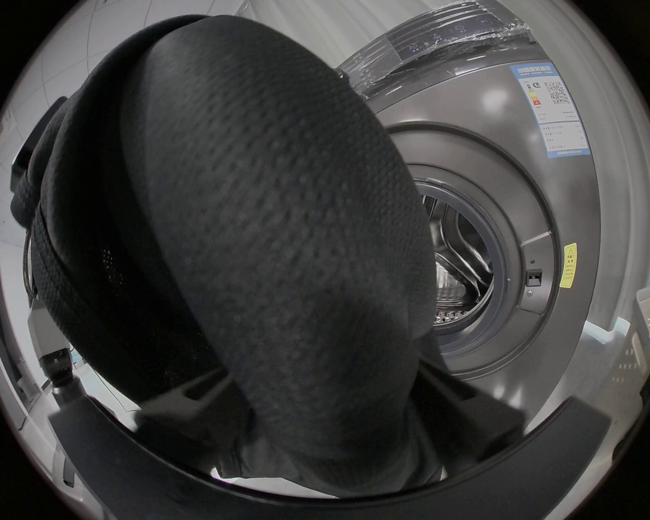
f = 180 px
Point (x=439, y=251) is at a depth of 47.8 centimetres.
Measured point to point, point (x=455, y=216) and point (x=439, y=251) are 11.7 centimetres apart.
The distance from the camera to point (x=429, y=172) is 19.4 centimetres.
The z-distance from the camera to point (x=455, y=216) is 40.8 centimetres.
